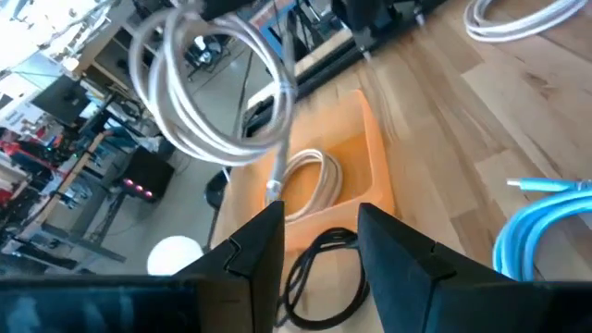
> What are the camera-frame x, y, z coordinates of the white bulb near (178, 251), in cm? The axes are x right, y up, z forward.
(-13.4, -9.2, 33.3)
